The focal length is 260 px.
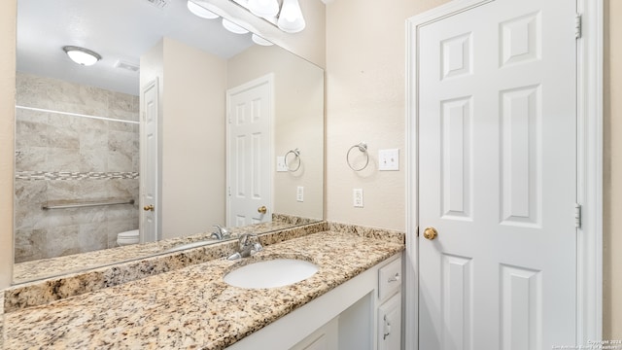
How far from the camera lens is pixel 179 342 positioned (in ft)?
1.89

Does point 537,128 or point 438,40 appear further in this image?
point 438,40

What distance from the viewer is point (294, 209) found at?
5.51 feet

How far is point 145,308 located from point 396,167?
4.24ft

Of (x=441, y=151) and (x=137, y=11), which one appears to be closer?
(x=137, y=11)

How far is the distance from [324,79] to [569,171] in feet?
4.58

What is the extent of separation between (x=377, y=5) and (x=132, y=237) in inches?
70.0

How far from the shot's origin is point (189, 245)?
1.13 meters

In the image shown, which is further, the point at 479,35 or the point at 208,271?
the point at 479,35

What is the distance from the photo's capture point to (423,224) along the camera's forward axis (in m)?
1.38

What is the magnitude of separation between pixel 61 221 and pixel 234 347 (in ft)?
2.34

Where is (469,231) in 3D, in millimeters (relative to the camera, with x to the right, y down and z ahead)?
(776, 278, 1249)

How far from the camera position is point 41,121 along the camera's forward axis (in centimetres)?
79

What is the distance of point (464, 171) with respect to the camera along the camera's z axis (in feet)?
4.17

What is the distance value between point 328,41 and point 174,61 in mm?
1084

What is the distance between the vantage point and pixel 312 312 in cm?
88

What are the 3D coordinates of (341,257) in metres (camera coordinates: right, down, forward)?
(0.15, 0.39, 1.22)

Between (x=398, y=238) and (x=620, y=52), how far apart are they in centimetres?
116

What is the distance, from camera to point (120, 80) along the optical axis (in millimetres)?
945

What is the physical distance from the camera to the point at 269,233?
1438 millimetres

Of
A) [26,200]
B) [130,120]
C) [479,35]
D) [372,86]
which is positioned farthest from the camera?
[372,86]

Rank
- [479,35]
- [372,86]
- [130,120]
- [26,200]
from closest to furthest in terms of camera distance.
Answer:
[26,200] → [130,120] → [479,35] → [372,86]

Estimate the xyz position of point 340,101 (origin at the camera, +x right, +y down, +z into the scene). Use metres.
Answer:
(0.20, -0.50, 1.73)
